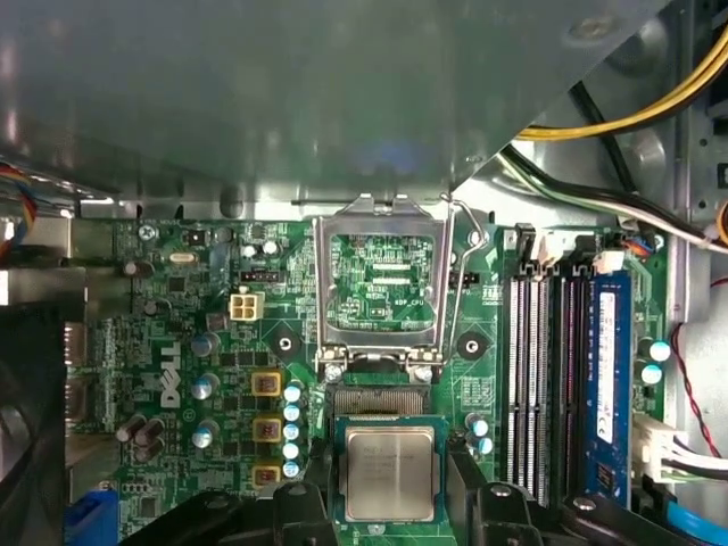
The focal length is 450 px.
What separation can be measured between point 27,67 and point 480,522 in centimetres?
11.6

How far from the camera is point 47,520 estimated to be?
0.420ft

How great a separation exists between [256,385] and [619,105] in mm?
193

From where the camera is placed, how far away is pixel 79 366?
0.180 meters

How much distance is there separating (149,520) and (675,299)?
0.238 meters

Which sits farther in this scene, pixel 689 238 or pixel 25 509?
pixel 689 238

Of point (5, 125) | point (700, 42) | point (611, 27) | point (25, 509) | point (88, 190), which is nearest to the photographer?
point (611, 27)

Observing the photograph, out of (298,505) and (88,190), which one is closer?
(298,505)

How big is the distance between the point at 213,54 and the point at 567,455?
185 mm

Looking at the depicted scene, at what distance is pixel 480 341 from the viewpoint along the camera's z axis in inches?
7.20

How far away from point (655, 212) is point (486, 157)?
0.102 metres

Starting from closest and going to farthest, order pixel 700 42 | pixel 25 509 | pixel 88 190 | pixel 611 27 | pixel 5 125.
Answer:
pixel 611 27, pixel 5 125, pixel 25 509, pixel 88 190, pixel 700 42

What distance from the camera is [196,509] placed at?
0.322 feet

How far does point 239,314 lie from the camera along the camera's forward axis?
0.174 meters

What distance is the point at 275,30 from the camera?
5.5cm

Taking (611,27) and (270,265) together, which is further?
(270,265)

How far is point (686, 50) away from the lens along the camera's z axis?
192mm

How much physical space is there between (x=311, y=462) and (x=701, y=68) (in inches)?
6.43

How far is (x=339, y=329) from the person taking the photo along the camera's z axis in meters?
0.179

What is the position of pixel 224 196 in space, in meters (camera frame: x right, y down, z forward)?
(-0.055, -0.033, 0.177)

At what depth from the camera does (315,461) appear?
0.452 ft

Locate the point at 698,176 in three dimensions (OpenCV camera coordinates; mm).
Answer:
(141, -43, 188)

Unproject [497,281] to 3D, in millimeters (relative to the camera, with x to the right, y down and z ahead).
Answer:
(54, 1, 183)
